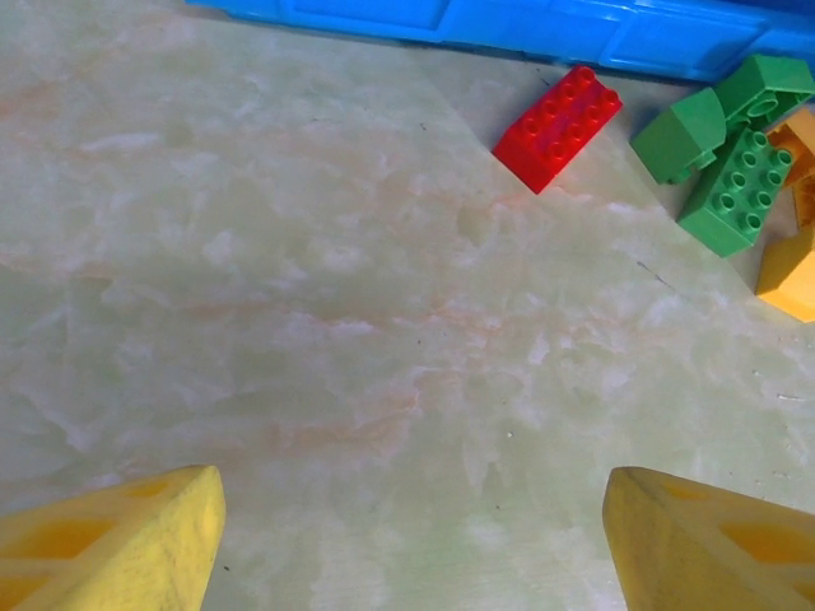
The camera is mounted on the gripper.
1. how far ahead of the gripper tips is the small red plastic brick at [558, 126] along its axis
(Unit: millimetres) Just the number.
180
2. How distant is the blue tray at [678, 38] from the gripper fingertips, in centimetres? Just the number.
25.0
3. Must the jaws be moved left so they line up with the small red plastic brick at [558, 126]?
Nope
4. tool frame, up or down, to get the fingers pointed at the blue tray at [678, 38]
up
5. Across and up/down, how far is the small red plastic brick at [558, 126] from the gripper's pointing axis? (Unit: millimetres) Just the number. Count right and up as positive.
(67, 31)
